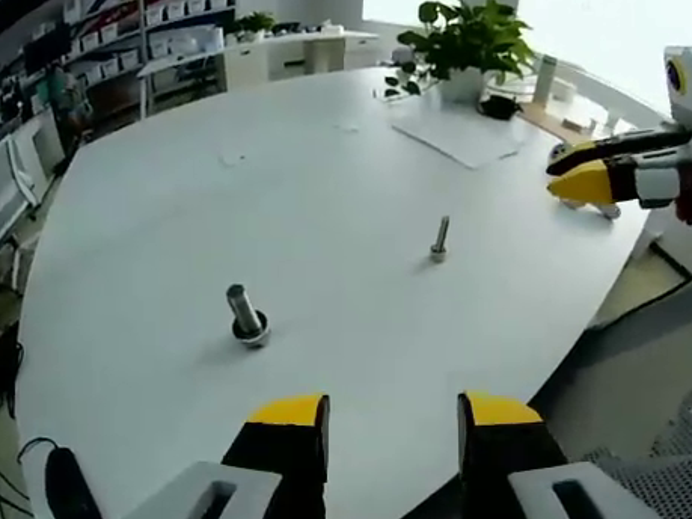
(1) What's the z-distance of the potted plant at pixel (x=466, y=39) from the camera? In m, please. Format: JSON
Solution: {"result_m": 0.686}
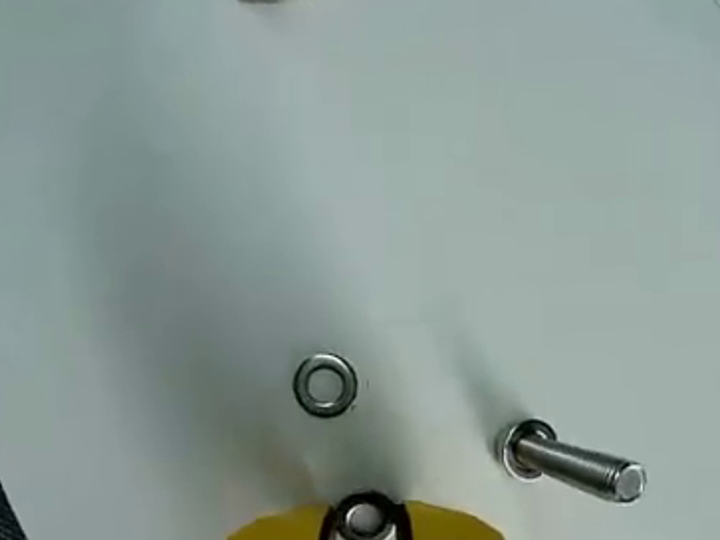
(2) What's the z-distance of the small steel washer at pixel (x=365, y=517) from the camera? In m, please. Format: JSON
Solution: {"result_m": 0.116}
